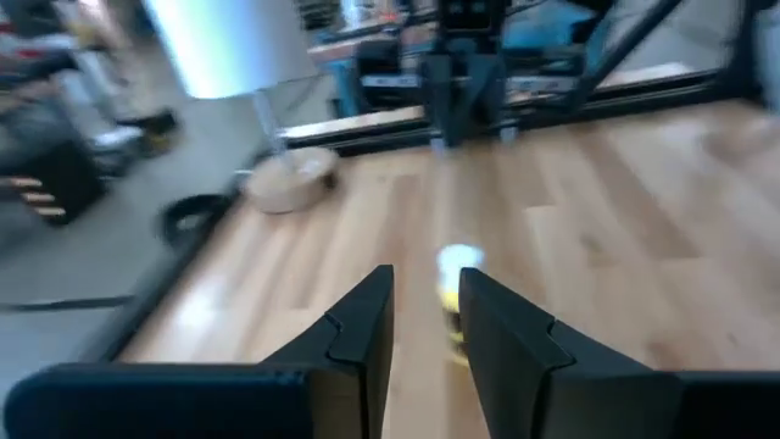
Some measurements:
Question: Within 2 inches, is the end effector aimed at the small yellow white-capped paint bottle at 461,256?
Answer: no

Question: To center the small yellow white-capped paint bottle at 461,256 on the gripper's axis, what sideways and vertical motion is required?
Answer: 1.3 inches to the right, 2.0 inches down

